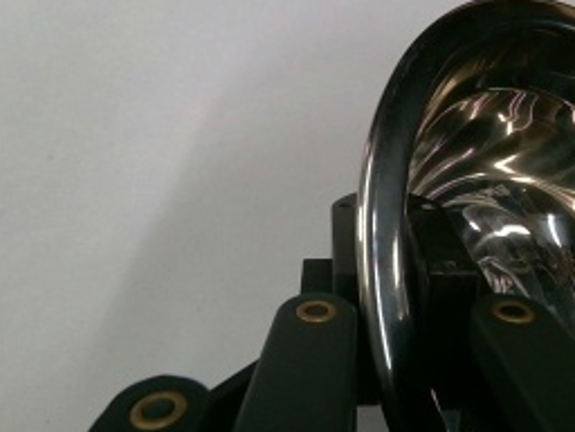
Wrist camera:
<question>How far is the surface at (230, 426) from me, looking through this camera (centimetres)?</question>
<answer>6.8 cm.</answer>
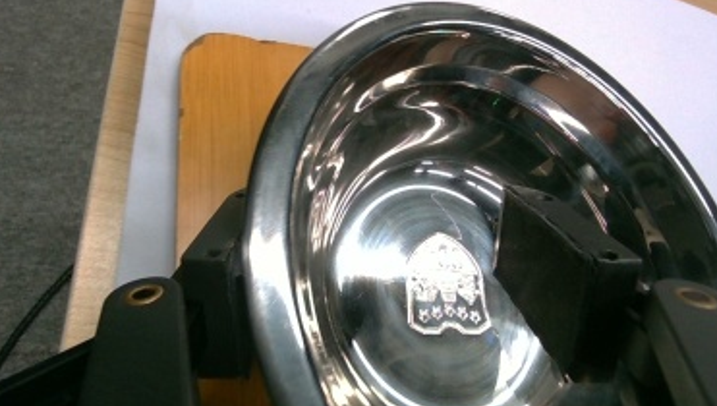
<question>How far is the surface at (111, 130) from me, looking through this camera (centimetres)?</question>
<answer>13.2 cm.</answer>
